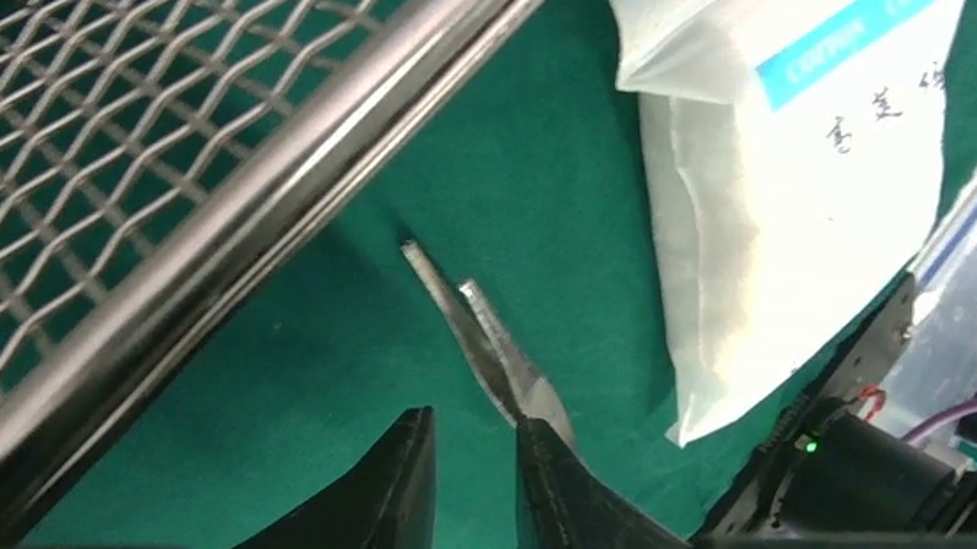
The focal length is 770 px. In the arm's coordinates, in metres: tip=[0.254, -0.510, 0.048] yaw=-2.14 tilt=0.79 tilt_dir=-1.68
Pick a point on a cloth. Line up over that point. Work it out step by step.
Cloth: at (513, 186)
Going straight down, the gripper lands at: (396, 372)
Gap right in the image ≈ 0.032 m
Gap up in the image ≈ 0.035 m
Image right, in the arm's axes = (cos(yaw), sin(yaw)) = (cos(-2.14), sin(-2.14)) = (-0.539, -0.842)
Image up, in the arm's axes = (-sin(yaw), cos(yaw)) = (0.842, -0.539)
Move = gap right × image right + gap up × image up = 0.032 × (-0.539, -0.842) + 0.035 × (0.842, -0.539) = (0.012, -0.046) m
New position = tip + move = (0.254, -0.510) + (0.012, -0.046) = (0.266, -0.556) m
Distance to move = √(0.012² + (-0.046)²) = 0.048 m
Lined up before the move (within 0.02 m)? 0.048 ≥ 0.02, so no
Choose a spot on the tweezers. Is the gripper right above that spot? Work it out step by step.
Tweezers: at (470, 318)
Going straight down, the gripper lands at: (396, 372)
Gap right in the image ≈ 0.019 m
Gap up in the image ≈ 0.007 m
Image right, in the arm's axes = (cos(yaw), sin(yaw)) = (cos(-2.14), sin(-2.14)) = (-0.539, -0.842)
Image up, in the arm's axes = (-sin(yaw), cos(yaw)) = (0.842, -0.539)
Move = gap right × image right + gap up × image up = 0.019 × (-0.539, -0.842) + 0.007 × (0.842, -0.539) = (-0.004, -0.020) m
New position = tip + move = (0.254, -0.510) + (-0.004, -0.020) = (0.250, -0.530) m
Distance to move = √((-0.004)² + (-0.020)²) = 0.02040 m
Lined up (within 0.02 m)? 0.02040 ≥ 0.02, so no
